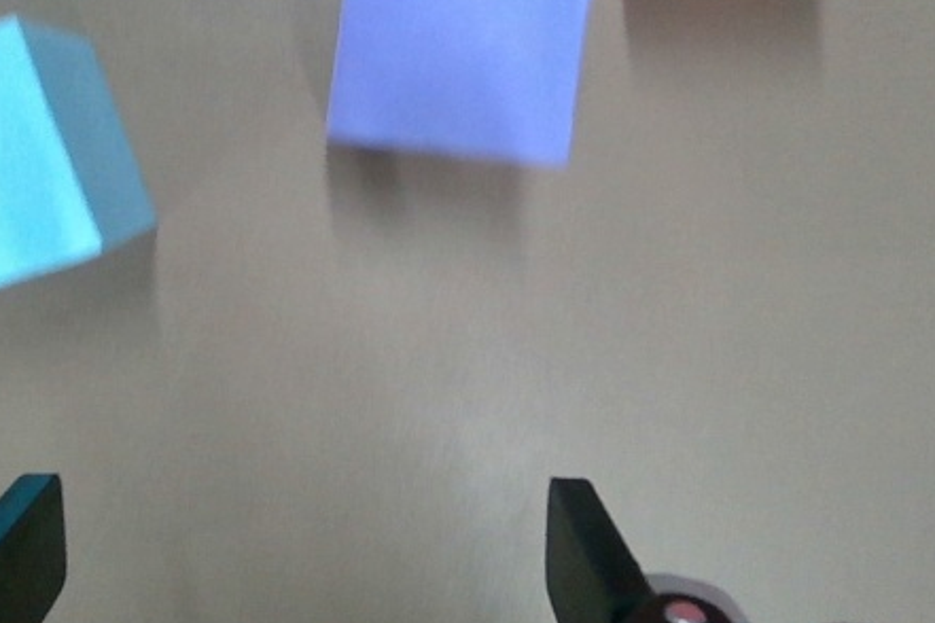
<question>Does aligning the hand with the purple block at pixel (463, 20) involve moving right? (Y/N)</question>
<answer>Y.</answer>
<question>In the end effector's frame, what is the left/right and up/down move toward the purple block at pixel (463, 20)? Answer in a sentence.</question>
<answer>It's 3.6 cm to the right and 10.5 cm up in the gripper's frame.</answer>
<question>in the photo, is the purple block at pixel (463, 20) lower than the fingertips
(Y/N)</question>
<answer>N.</answer>
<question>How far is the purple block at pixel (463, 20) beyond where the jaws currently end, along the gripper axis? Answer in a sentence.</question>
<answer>In the gripper's forward direction, the gap from the tips to the purple block at pixel (463, 20) measures 4.1 cm.</answer>
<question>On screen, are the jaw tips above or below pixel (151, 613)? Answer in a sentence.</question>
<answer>In the frame, the jaw tips are above pixel (151, 613).</answer>
